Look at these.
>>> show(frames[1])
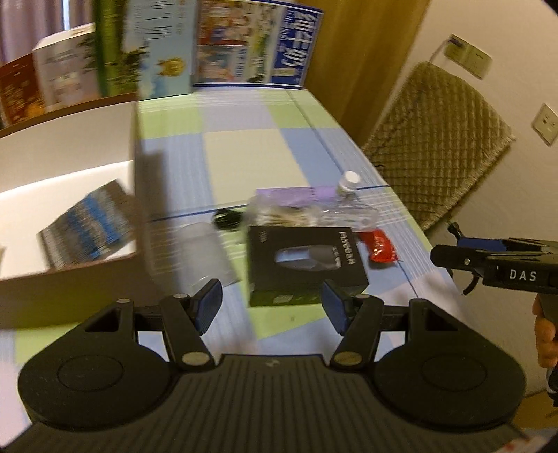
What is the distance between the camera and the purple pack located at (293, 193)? Approximately 354 mm.
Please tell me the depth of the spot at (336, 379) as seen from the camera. Approximately 52 mm.
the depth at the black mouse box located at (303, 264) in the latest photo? Approximately 257 mm.
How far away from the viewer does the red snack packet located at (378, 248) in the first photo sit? Approximately 310 mm.
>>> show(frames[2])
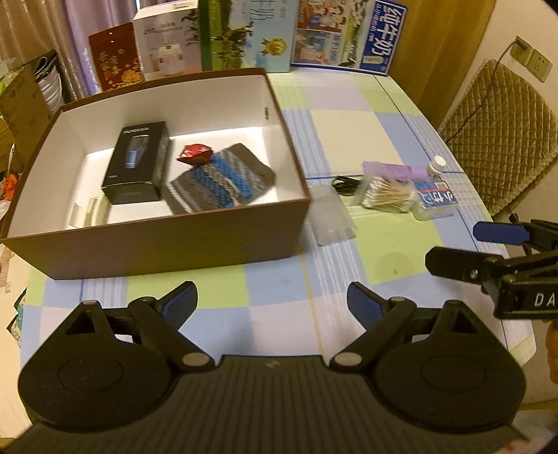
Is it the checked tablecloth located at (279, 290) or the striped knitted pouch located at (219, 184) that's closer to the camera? The checked tablecloth.
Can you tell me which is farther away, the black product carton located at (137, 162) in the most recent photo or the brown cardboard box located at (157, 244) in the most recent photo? The black product carton.
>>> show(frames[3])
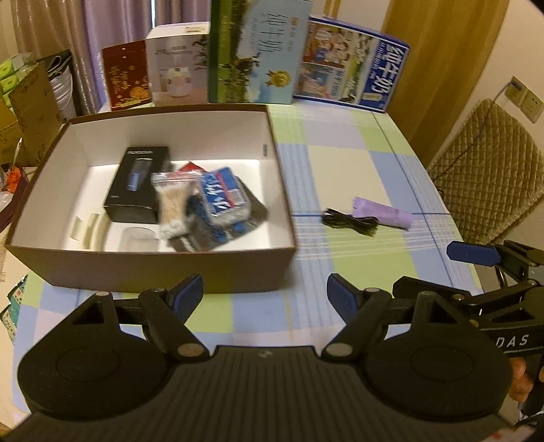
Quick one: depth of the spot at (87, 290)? Approximately 271 mm.
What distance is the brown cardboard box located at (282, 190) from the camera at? Approximately 271 mm.
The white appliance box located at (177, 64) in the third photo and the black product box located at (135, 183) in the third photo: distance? Approximately 302 mm.
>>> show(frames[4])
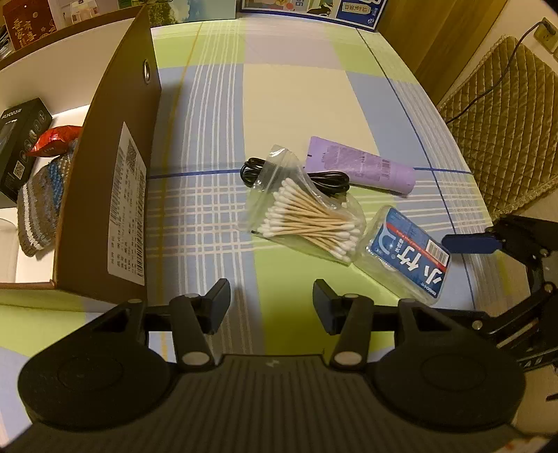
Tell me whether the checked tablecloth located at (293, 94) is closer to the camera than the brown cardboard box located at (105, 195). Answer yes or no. No.
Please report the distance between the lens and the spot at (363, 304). Approximately 92 mm.
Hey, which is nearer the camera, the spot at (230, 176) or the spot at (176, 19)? The spot at (230, 176).
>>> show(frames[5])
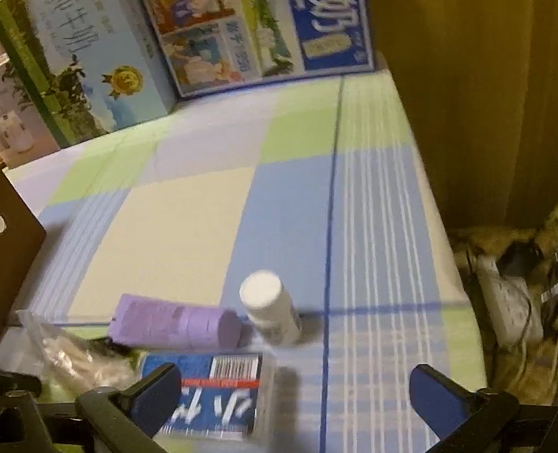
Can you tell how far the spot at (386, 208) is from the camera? Approximately 302 mm.
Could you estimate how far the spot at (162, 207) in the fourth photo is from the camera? Approximately 207 mm.
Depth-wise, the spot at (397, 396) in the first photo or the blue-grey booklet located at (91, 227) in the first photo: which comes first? The spot at (397, 396) in the first photo.
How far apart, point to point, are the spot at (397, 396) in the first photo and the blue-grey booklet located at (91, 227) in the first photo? Approximately 319 mm.
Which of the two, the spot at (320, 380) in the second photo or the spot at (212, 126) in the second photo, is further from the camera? The spot at (212, 126) in the second photo.
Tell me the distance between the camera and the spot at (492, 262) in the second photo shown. Approximately 104 mm.
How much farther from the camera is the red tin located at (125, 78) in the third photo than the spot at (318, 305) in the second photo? 172 mm.
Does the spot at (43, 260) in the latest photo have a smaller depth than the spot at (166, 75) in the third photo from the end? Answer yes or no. Yes.
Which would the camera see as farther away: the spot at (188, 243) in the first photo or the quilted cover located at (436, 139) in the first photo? The quilted cover located at (436, 139) in the first photo.
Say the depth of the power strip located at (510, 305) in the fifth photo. Approximately 499 mm.
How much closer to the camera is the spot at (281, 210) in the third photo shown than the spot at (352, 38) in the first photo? 342 mm.
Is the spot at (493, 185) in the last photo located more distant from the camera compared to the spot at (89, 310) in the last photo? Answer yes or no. Yes.
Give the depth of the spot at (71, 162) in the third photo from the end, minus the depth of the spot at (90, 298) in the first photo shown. 158 mm.
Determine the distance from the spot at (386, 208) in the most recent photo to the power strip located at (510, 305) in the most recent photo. Approximately 340 mm.
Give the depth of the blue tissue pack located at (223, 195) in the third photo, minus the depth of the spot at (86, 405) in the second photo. 297 mm.
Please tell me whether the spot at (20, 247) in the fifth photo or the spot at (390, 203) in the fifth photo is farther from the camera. The spot at (20, 247) in the fifth photo.
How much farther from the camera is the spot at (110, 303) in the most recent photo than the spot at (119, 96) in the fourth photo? 170 mm.
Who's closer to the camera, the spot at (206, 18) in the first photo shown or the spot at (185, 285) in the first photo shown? The spot at (185, 285) in the first photo shown.
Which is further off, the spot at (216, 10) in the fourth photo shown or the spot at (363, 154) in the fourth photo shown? The spot at (216, 10) in the fourth photo shown.
